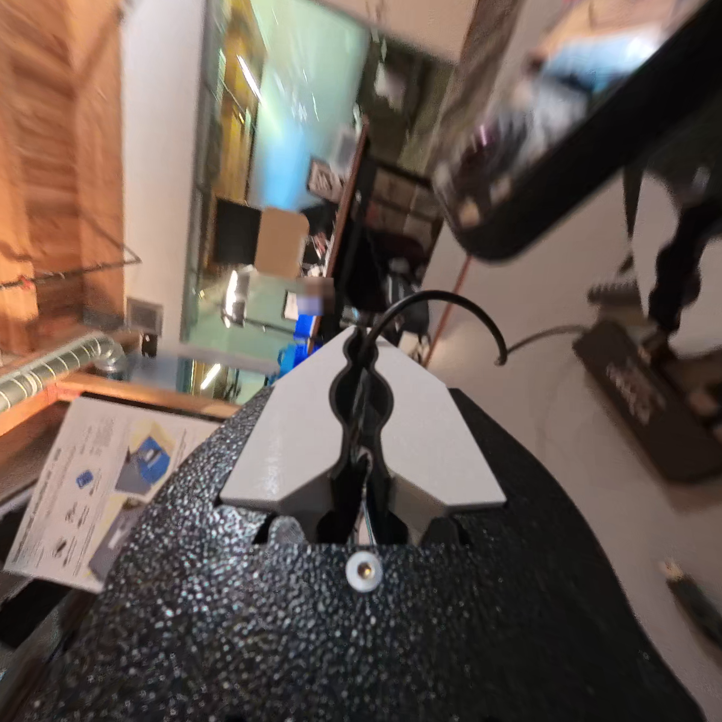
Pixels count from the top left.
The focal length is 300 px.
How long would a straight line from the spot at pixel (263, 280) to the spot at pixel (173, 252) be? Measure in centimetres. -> About 102.9 centimetres.
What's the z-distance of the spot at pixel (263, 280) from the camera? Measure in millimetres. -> About 3905 millimetres.
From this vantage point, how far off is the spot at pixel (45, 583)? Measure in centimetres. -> About 60.3 centimetres.
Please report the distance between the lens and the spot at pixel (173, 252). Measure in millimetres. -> About 3506 millimetres.
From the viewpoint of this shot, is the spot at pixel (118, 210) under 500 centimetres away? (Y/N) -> Y.
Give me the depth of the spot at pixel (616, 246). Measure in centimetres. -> About 24.0 centimetres.
